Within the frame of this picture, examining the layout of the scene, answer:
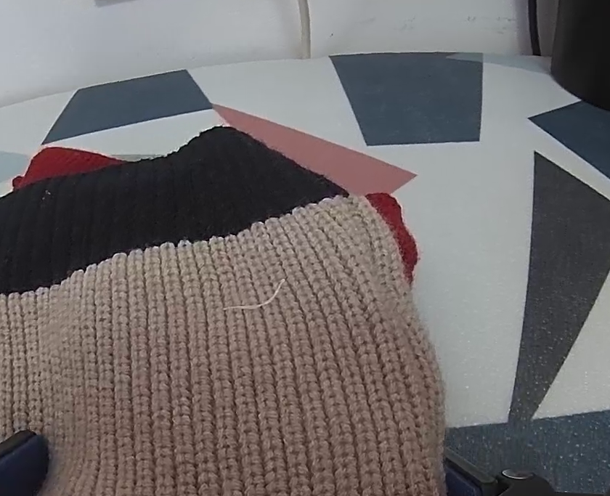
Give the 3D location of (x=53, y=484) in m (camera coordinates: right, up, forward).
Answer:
(-0.055, -0.052, 0.104)

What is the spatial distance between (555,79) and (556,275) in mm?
190

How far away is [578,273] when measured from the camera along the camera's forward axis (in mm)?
207

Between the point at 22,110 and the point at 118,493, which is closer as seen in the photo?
the point at 118,493

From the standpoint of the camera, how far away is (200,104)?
31.8cm

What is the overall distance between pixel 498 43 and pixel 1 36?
0.359 metres

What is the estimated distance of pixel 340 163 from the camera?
26.3 centimetres

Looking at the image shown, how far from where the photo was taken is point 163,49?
14.01 inches

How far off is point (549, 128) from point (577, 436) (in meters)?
0.189

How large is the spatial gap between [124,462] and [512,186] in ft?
0.693

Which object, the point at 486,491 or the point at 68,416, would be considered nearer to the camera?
the point at 486,491

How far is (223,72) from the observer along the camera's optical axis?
0.352 metres

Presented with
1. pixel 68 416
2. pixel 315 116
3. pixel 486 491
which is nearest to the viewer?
pixel 486 491

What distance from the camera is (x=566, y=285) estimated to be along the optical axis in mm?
203

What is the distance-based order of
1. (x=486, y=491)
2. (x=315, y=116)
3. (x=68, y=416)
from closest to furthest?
(x=486, y=491) → (x=68, y=416) → (x=315, y=116)

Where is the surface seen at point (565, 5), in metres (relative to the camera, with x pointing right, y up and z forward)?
(0.170, 0.157, 0.296)

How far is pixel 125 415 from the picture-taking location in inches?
4.35

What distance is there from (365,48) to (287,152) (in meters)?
0.145

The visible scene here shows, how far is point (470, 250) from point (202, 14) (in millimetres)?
241

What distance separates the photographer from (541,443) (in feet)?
0.508

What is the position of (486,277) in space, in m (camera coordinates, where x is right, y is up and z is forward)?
(0.072, -0.010, 0.206)

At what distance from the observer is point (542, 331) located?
18.6 cm

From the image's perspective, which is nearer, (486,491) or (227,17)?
(486,491)
